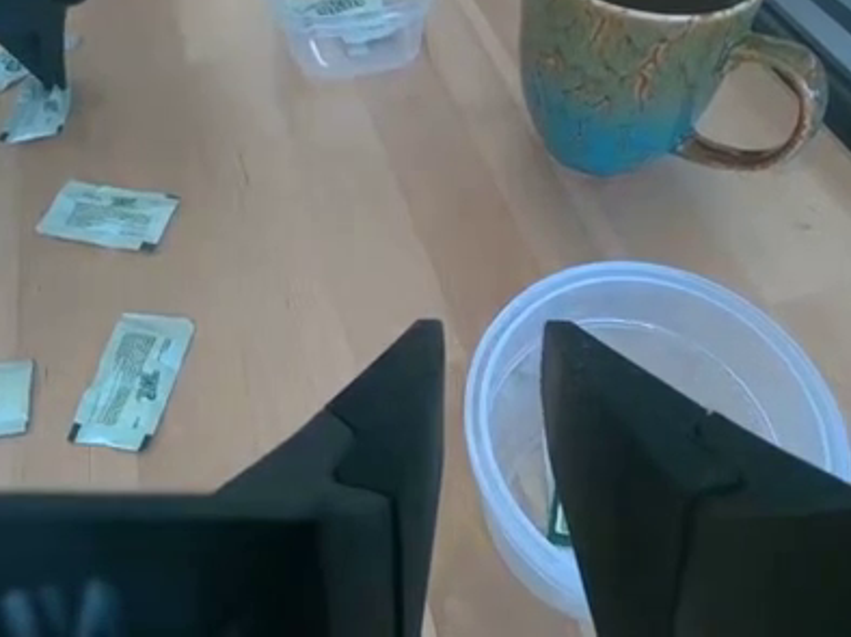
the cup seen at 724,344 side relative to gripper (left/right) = right
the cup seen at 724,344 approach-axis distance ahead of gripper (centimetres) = 10.7
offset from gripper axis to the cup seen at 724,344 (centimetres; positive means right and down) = 8.9, 5.5
